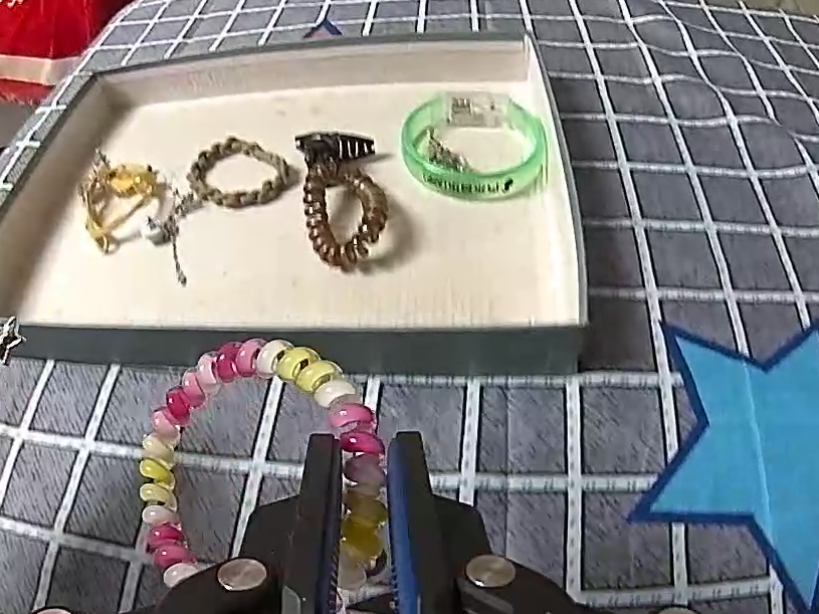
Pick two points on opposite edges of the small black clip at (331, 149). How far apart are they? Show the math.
Real size ~ 4.0 cm
Edges: (297, 149), (375, 149)
Size in the image = 375 - 297 = 78 px
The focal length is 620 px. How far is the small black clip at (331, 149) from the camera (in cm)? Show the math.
Depth = focal length * real size / size in the image = 620 * 4.0 / 78 = 31.8 cm
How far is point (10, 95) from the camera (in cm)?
99.8
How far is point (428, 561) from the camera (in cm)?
8.1
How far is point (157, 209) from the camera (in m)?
0.319
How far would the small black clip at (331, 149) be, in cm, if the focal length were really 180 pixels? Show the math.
Depth = focal length * real size / size in the image = 180 * 4.0 / 78 = 9.2 cm
